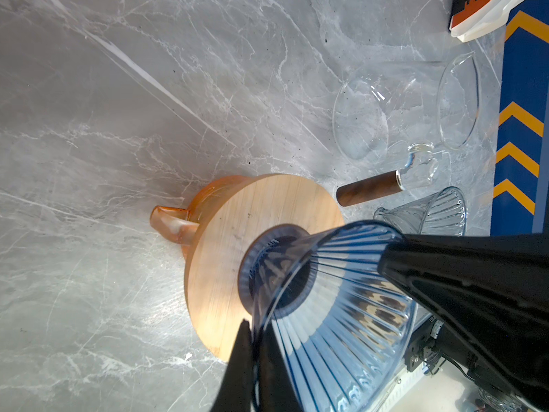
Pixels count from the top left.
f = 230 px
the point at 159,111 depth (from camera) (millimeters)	185
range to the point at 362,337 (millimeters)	141
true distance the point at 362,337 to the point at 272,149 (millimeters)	177
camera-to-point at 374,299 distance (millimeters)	141
